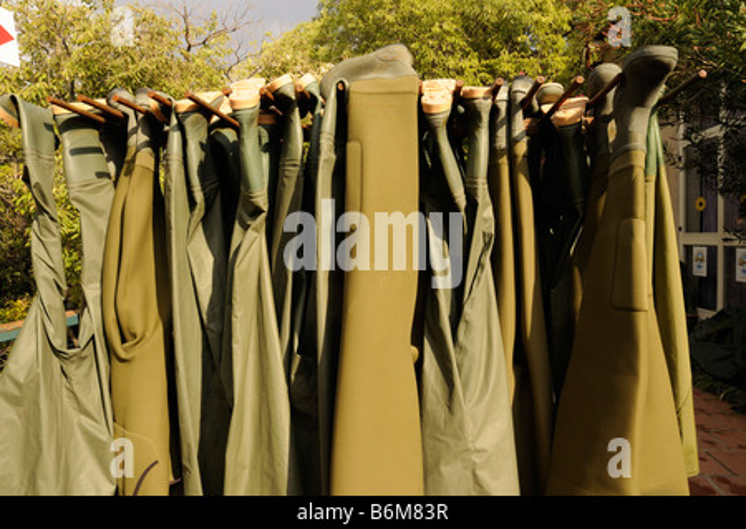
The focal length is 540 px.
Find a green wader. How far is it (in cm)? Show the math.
Position in the image: (620, 329)
Edges: (607, 495), (637, 50)
Span in the image = sqrt((637 - 607)^2 + (495 - 50)^2) = 446 px
Actual span: about 114.6 cm
Depth = focal length * actual span / span in the image = 540 * 114.6 / 446 = 138.8 cm
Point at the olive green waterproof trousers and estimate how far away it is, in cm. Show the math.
Position in the image: (378, 282)
Edges: (375, 491), (378, 50)
Span in the image = sqrt((378 - 375)^2 + (491 - 50)^2) = 441 px
Actual span: about 118.4 cm
Depth = focal length * actual span / span in the image = 540 * 118.4 / 441 = 145.0 cm
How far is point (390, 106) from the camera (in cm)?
149.2
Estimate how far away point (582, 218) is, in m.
1.582
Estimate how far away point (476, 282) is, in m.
1.523
